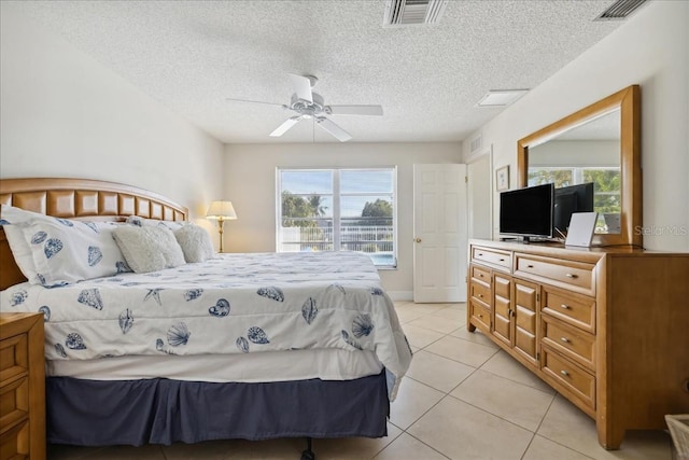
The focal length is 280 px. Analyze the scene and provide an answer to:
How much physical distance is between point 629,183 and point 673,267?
23.5 inches

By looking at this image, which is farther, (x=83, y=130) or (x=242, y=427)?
(x=83, y=130)

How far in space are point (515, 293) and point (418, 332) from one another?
1150mm

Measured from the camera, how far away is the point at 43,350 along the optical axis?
50.9 inches

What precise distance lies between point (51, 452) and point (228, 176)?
3637mm

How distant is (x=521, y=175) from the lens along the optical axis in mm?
2863

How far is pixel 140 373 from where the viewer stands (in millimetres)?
1362

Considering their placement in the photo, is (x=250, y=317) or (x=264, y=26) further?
(x=264, y=26)

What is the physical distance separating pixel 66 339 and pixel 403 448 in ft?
5.62

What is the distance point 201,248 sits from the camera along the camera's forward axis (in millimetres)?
2674

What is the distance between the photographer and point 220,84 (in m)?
2.56

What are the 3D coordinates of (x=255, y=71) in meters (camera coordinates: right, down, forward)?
(-0.73, -1.30, 2.34)

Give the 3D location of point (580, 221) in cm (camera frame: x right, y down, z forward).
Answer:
(159, -6, 192)

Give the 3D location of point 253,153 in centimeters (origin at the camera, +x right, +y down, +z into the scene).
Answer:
(-142, -120, 445)

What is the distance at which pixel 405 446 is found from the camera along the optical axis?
4.79ft

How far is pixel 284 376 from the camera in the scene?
53.1 inches

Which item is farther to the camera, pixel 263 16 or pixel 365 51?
pixel 365 51

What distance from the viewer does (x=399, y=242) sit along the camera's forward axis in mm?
4484

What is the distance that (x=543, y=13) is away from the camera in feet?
5.65

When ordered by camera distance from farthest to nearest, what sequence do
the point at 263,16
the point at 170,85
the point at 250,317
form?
the point at 170,85 → the point at 263,16 → the point at 250,317

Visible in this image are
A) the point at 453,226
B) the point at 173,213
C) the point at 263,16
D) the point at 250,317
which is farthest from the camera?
the point at 453,226

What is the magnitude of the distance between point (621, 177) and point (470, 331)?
1.91m

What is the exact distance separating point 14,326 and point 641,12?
361cm
